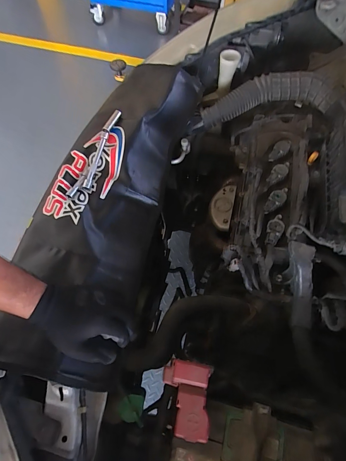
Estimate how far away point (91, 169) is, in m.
0.61
